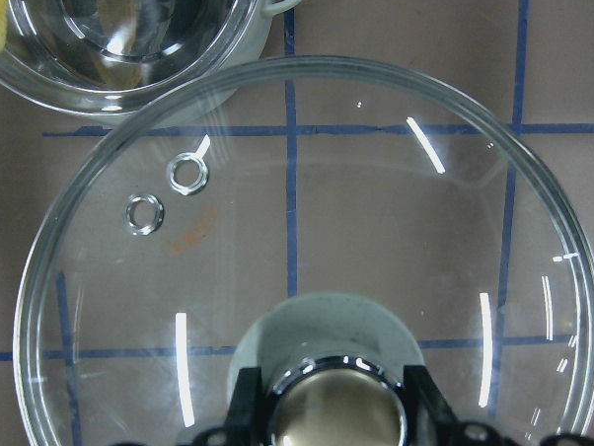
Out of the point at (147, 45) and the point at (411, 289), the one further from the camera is the point at (411, 289).
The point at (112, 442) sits 40cm from the camera.
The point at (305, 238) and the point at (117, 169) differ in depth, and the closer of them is the point at (117, 169).
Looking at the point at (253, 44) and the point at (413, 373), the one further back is the point at (253, 44).
